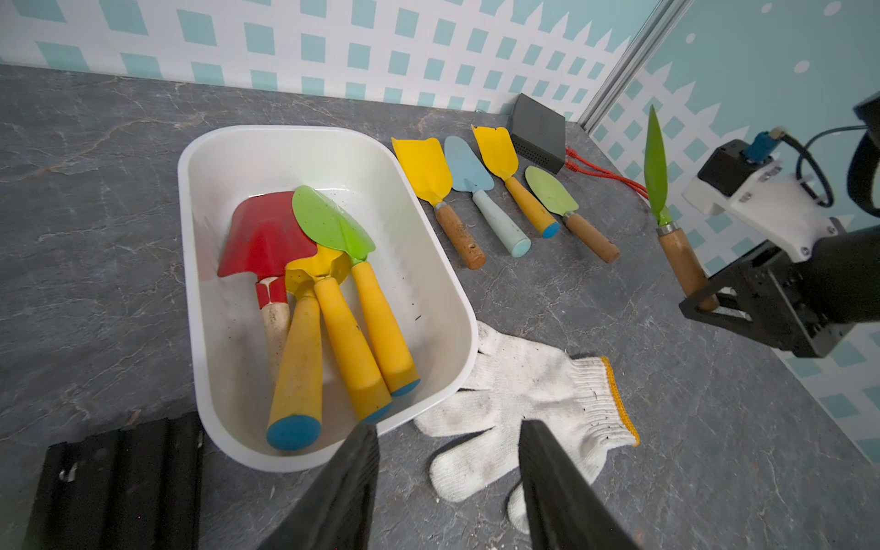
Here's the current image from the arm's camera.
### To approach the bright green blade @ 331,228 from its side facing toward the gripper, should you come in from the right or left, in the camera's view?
right

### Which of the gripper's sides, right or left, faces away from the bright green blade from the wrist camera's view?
right

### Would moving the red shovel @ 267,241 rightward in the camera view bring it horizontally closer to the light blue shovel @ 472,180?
yes

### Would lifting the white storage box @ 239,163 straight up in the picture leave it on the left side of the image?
yes

